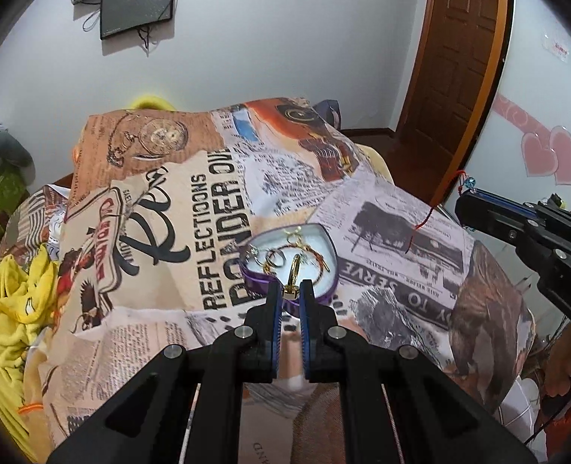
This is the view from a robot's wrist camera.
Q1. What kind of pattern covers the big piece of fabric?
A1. It has dark floral and leafy designs printed over a pale background with brown and grey patches.

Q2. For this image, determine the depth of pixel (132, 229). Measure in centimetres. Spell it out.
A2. twenty-four centimetres

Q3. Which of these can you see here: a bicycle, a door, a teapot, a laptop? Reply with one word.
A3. Door

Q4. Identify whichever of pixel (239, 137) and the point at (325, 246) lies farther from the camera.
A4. pixel (239, 137)

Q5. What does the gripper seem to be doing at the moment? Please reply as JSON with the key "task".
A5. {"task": "holding or handling a small slender item above a round purple container"}

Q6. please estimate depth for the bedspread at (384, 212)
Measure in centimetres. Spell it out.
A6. thirty-two centimetres

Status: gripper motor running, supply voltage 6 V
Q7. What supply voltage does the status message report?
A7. 6 V

